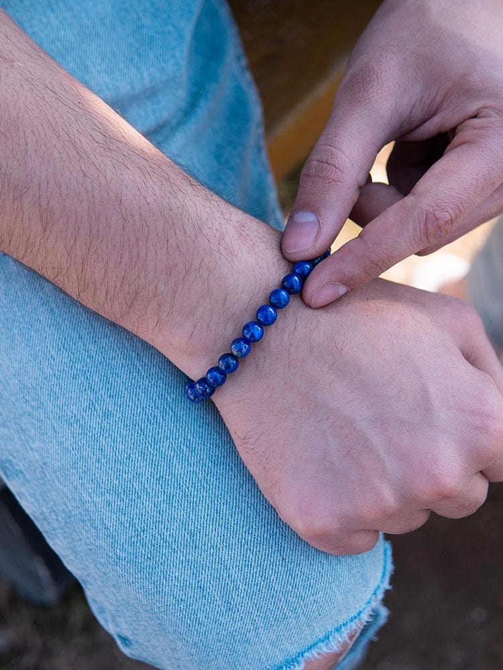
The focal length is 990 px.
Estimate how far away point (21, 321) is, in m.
0.335
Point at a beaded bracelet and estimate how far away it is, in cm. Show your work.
Position in the image: (252, 332)
Endpoints: (192, 402), (327, 249)
Size in the image = √((327 − 192)² + (402 − 249)²) = 204 px
Physical size ≈ 6.6 cm
Depth = focal length × physical size ÷ size in the image = 990 × 6.6 ÷ 204 = 32.0 cm
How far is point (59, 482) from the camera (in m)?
0.334
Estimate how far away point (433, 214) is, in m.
0.321
